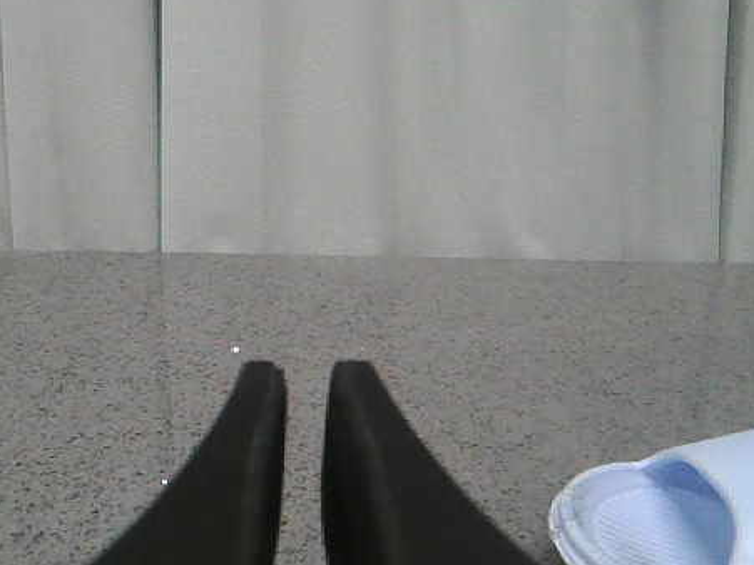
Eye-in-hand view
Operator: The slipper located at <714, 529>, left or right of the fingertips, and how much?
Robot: Right: 13 cm
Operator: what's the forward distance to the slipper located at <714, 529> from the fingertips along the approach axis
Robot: 11 cm
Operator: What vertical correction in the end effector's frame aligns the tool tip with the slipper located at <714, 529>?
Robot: Down: 13 cm
